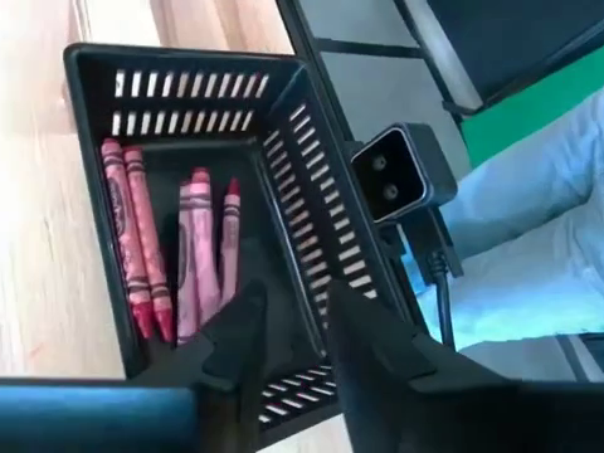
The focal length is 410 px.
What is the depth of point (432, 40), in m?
2.008
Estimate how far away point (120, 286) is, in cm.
12.8
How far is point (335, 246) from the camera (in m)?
0.195
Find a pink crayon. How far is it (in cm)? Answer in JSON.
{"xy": [132, 155], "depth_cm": 19.2}
